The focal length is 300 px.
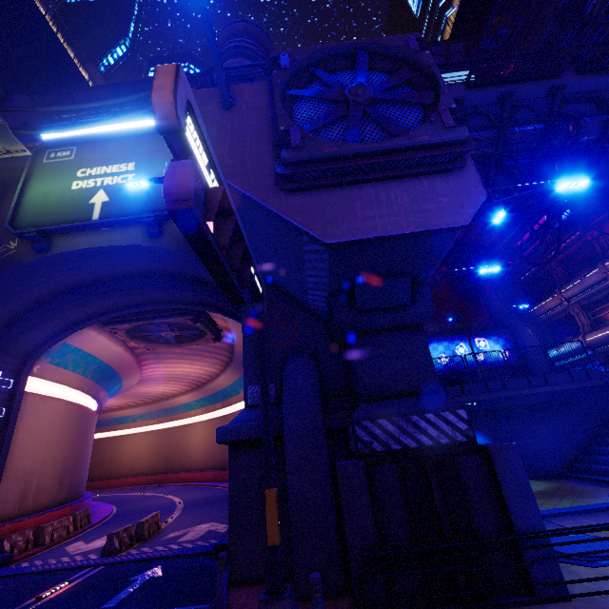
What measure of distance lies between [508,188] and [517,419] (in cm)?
1503

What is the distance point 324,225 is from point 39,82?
275 ft

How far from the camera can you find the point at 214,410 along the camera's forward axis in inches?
1622

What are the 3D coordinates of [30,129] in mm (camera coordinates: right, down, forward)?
(-13013, -8306, 14484)

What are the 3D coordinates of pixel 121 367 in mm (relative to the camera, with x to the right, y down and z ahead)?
(-15067, 5205, 25047)

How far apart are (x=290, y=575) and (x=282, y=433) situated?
348 centimetres

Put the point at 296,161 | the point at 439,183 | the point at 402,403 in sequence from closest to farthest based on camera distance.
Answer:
1. the point at 296,161
2. the point at 439,183
3. the point at 402,403

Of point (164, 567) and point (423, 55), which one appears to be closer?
point (423, 55)

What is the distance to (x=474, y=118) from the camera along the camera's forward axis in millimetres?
9922

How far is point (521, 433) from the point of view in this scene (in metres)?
17.1

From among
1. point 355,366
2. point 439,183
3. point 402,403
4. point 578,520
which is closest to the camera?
point 439,183

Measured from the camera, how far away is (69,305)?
1545 cm

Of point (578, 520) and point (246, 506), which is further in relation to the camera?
point (578, 520)

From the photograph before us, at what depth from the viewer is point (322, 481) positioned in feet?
25.5

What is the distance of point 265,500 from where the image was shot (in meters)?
5.85

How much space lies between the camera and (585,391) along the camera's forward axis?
58.1ft

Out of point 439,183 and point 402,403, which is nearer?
point 439,183

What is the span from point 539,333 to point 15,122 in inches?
1843

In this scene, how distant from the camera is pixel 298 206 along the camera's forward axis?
7.18 meters

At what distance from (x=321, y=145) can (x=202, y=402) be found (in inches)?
1668

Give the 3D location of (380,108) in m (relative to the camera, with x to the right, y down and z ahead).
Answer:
(1.89, -4.90, 7.59)

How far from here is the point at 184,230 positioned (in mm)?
3506

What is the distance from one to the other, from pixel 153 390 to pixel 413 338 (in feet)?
139
